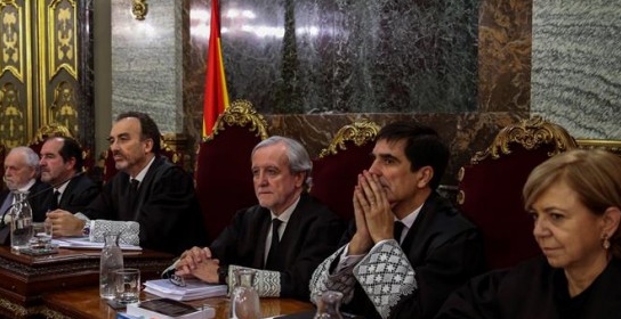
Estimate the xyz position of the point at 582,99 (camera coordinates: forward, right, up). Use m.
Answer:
(2.95, 1.04, 0.23)

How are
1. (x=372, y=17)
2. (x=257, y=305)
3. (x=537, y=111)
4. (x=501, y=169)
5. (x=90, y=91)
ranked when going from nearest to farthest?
(x=257, y=305) → (x=501, y=169) → (x=537, y=111) → (x=372, y=17) → (x=90, y=91)

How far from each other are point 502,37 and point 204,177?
5.18ft

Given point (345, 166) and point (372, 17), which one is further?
point (372, 17)

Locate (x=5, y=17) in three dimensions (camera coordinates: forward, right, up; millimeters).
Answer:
(6312, -2558, 1191)

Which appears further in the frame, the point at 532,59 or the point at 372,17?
the point at 372,17

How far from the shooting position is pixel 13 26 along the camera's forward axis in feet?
20.6

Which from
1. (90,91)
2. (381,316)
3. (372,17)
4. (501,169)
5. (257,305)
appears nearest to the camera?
(257,305)

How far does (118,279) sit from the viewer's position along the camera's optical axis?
2422 mm

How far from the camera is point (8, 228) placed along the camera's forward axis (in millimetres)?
2996

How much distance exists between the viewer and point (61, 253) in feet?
9.30

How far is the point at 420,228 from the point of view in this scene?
94.3 inches

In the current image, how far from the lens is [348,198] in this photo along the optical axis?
10.2 feet

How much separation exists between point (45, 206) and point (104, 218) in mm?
563

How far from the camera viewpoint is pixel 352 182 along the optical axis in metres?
3.12

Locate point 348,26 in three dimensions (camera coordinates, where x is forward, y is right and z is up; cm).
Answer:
(396, 20, 69)

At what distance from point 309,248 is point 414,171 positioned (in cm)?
52

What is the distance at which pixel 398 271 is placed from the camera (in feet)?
7.20

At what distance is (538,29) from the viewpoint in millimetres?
3079

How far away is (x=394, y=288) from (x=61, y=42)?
460 cm

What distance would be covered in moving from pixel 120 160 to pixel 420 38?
1569 millimetres

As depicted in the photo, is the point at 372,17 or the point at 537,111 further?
the point at 372,17

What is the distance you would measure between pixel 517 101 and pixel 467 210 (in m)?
0.85
